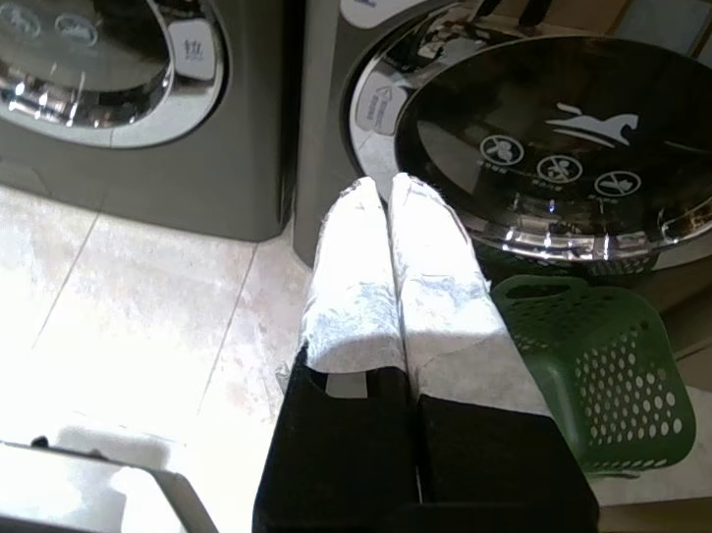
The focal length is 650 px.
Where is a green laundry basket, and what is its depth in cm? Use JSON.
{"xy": [601, 369], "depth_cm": 112.6}
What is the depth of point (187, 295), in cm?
124.1
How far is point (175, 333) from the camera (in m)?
1.206
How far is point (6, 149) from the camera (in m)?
1.127
